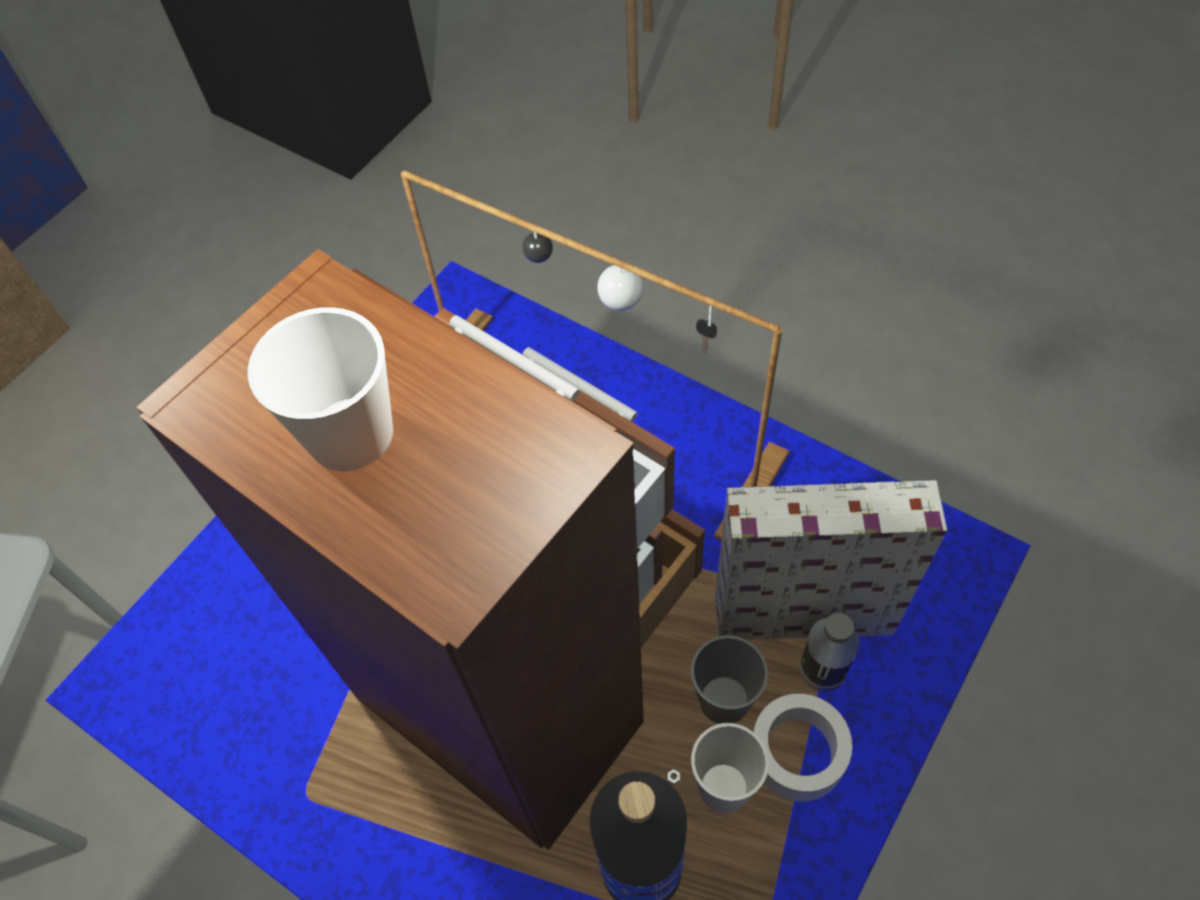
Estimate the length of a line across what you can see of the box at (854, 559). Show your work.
Physical span ~ 21.8 cm
Opposite edges: (719, 564), (932, 557)
Apparent span = sqrt((932 - 719)**2 + (564 - 557)**2) = 213 px
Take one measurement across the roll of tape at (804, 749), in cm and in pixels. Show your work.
Physical span ~ 11.3 cm
Opposite edges: (794, 694), (814, 799)
Apparent span = sqrt((814 - 794)**2 + (799 - 694)**2) = 107 px
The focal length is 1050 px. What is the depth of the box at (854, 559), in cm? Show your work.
Depth = focal length * physical span / apparent span = 1050 * 21.8 / 213 = 107.5 cm
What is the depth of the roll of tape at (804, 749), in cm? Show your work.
Depth = focal length * physical span / apparent span = 1050 * 11.3 / 107 = 110.9 cm
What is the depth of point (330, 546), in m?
0.670
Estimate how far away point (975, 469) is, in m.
2.276
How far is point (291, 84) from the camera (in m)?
2.623
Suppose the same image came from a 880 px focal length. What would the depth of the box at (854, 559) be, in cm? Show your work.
Depth = focal length * physical span / apparent span = 880 * 21.8 / 213 = 90.1 cm
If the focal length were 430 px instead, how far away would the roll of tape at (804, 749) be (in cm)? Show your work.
Depth = focal length * physical span / apparent span = 430 * 11.3 / 107 = 45.4 cm
